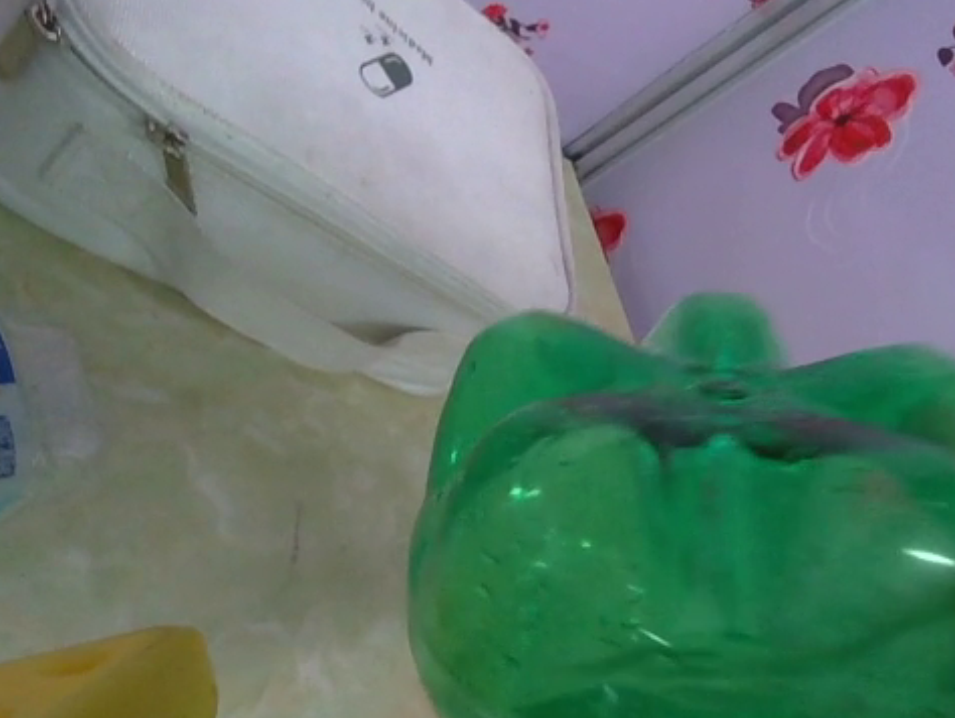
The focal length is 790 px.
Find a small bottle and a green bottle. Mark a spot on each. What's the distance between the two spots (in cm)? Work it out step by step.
Small bottle: at (19, 398), depth ≈ 21.5 cm
Green bottle: at (718, 614), depth ≈ 8.7 cm
Gap across the image ≈ 17.3 cm
Depth gap = 21.5 − 8.7 = 12.8 cm
Distance = √(gap across the image² + depth gap²) = √(17.3² + 12.8²) = 21.5 cm
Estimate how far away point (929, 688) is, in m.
0.091
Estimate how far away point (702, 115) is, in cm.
71.9
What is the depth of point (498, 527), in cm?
9.0
